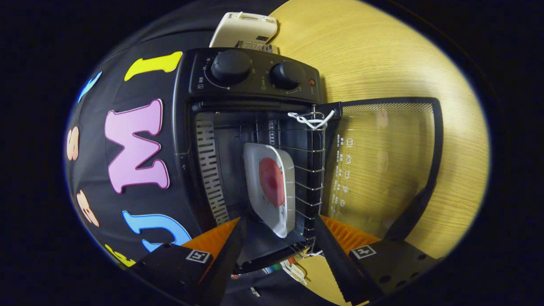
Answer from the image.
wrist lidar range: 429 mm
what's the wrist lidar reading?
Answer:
The wrist lidar reads 429 mm.
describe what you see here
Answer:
A gripper with black and orange fingers reaches toward an open black toaster oven with a pale container holding something reddish inside, on a wood-look surface beside a black cloth with colorful letters.
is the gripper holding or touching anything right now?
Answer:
It doesn't look like it's holding anything, though I can't rule out light contact at the fingertips.
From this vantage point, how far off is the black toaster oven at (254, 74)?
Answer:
12.2 centimetres
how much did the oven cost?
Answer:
can't tell from a photo
